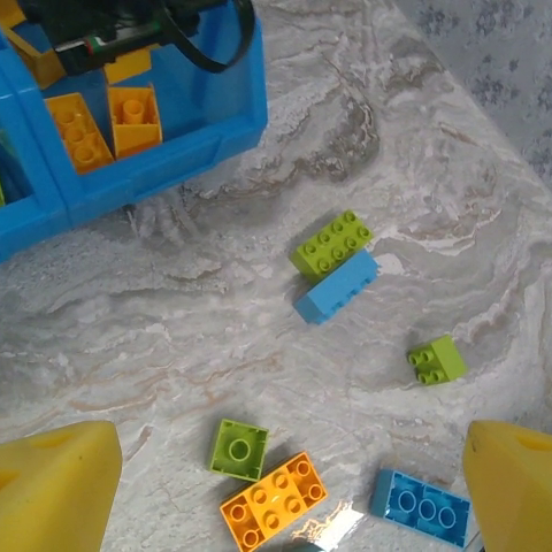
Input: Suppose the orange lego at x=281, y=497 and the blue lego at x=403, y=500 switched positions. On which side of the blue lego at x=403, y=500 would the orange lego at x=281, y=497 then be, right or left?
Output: right
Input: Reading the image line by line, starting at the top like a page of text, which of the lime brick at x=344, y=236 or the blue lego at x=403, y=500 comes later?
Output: the blue lego
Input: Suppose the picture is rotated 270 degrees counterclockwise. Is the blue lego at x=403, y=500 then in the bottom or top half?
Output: bottom
